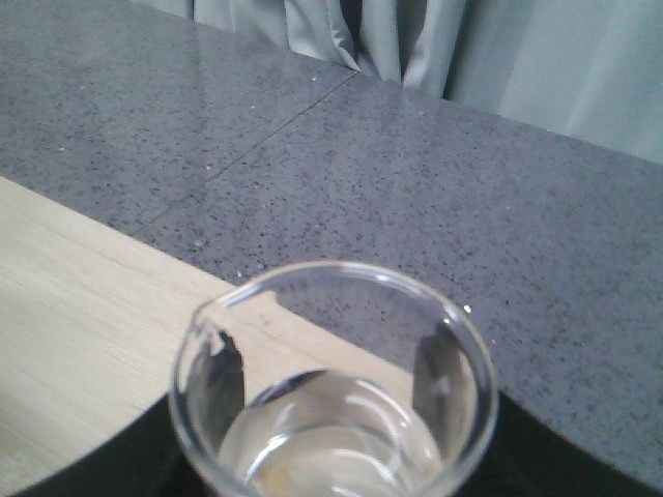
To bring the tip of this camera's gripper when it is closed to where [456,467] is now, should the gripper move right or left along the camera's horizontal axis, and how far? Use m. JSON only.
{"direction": "right", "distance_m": 0.019}

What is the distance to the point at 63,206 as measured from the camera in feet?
0.843

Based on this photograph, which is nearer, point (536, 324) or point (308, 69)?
point (536, 324)

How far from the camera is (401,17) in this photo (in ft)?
1.507

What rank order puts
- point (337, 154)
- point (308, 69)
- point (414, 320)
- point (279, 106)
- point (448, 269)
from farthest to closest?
point (308, 69) → point (279, 106) → point (337, 154) → point (448, 269) → point (414, 320)

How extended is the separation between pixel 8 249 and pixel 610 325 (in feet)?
0.972

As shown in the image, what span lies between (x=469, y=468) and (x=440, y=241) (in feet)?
0.756

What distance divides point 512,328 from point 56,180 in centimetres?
26.9

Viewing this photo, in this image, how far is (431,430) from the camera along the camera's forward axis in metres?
0.107

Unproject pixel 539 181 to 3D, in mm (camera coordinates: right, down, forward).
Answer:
(151, -41, 377)

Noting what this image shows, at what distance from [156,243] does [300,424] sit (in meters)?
0.184

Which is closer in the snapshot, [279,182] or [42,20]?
[279,182]

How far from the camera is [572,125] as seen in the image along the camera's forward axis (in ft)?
1.470

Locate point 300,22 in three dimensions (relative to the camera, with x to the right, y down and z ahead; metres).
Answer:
(-0.034, -0.215, 0.509)

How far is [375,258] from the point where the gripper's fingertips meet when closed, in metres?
0.171

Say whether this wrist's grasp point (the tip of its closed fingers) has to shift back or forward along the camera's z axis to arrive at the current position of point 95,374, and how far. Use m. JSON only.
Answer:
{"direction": "forward", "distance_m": 0.069}

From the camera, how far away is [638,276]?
0.998 feet

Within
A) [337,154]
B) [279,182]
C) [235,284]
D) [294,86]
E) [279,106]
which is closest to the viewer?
[235,284]

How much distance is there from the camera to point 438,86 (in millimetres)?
473

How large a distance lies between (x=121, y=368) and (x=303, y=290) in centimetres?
12.5

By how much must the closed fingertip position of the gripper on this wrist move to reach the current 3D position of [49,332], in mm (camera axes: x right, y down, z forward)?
(-111, 5, 81)

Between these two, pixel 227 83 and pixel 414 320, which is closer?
pixel 414 320

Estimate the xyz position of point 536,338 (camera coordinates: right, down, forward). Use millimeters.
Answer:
(100, 50, 254)

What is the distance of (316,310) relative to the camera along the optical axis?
9.8 cm

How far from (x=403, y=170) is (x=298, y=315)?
28.0 cm

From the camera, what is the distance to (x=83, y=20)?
50.9 cm

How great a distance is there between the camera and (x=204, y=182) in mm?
321
